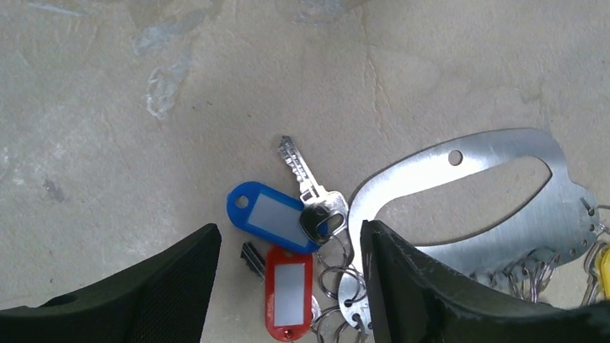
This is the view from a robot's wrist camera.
Measured end to end, the red tag is approximately 4 centimeters.
The span of the red tag from edge to edge is 2 centimeters.
From where the picture was taken, the red tag is about 17 centimeters away.
As the crow flies, the red tag at (289, 265) to the blue-tagged key at (262, 210) is 3 centimeters.
